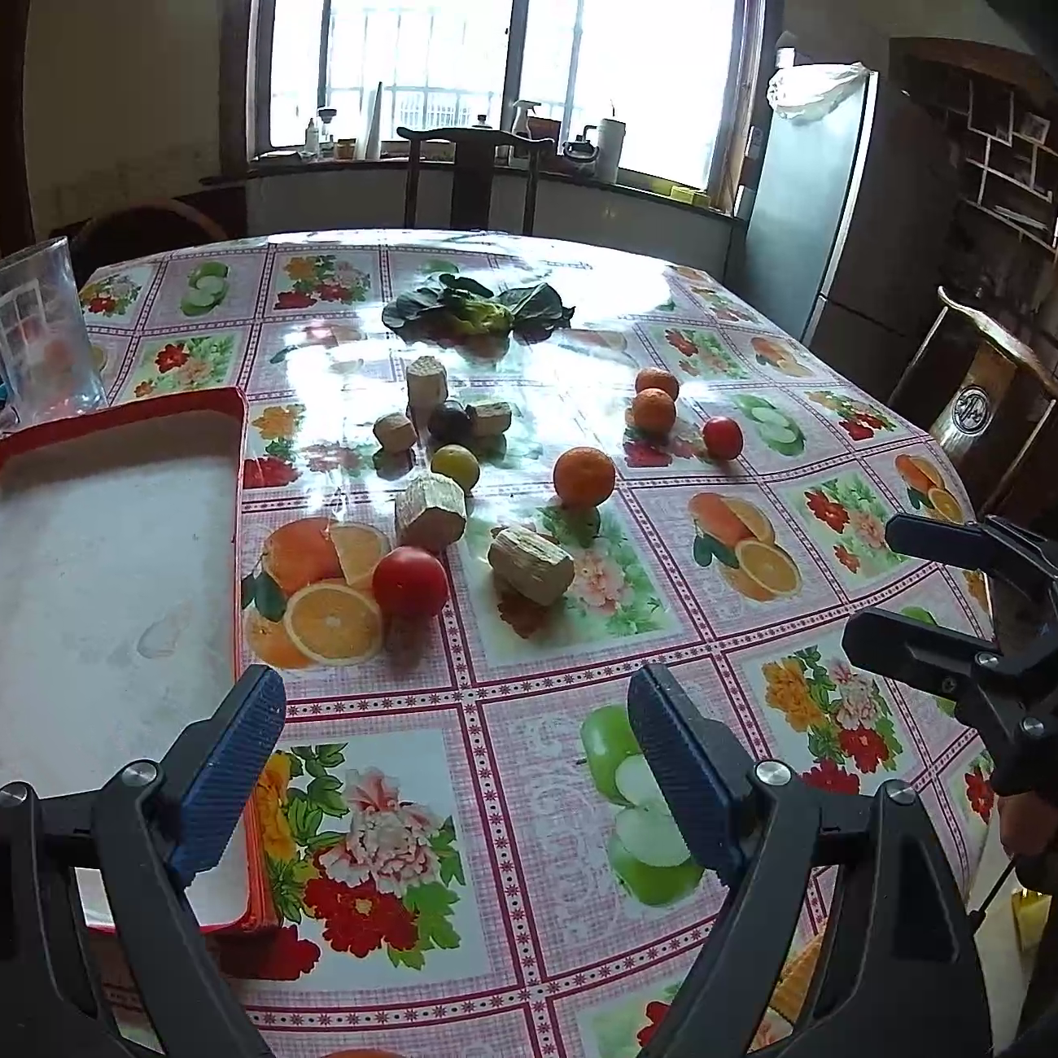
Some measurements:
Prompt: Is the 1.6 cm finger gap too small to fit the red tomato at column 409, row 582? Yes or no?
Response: yes

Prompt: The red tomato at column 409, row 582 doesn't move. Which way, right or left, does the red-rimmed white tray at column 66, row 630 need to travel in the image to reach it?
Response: right

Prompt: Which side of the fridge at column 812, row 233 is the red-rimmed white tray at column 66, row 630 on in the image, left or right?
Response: left

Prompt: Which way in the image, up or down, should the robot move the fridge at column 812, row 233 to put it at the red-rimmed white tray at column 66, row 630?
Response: down

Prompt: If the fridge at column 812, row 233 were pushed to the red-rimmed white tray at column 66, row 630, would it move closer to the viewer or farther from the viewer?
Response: closer

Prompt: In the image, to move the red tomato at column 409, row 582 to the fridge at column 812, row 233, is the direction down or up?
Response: up

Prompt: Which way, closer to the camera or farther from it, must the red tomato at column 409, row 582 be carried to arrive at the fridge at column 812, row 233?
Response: farther

